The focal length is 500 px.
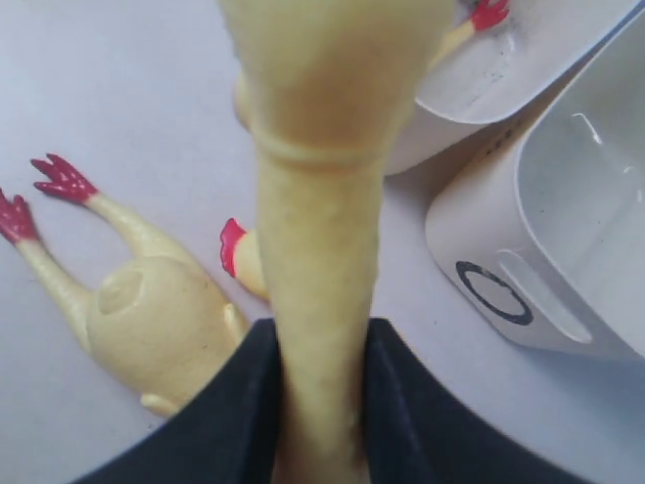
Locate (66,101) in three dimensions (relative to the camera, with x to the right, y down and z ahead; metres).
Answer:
(-0.190, -0.104, 0.374)

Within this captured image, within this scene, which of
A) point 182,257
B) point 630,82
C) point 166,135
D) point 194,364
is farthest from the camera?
point 630,82

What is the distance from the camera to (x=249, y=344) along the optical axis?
103 mm

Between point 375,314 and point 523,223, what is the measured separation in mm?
157

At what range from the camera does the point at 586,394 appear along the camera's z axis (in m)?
0.451

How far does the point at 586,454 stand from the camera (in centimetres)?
44.1

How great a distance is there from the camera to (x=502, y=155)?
32.0 cm

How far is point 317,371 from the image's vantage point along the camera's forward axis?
0.324 ft

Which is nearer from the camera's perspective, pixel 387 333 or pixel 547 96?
pixel 387 333

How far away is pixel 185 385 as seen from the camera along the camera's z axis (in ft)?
1.011

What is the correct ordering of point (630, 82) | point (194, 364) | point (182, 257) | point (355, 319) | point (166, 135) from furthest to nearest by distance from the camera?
point (630, 82) → point (166, 135) → point (182, 257) → point (194, 364) → point (355, 319)

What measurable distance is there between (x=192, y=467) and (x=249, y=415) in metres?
0.017

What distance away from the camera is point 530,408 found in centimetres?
43.5

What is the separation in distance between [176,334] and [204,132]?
0.170m

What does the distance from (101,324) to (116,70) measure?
0.669 ft

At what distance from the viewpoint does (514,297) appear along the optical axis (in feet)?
1.175

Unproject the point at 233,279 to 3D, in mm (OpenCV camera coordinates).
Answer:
(-67, 29, 383)

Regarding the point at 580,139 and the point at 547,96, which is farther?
the point at 580,139

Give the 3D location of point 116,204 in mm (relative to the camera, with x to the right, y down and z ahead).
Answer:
(-151, -28, 370)

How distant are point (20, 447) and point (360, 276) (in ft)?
1.114

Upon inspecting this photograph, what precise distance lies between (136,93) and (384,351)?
35.5cm

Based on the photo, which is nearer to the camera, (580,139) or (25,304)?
(25,304)

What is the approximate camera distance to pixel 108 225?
0.368m
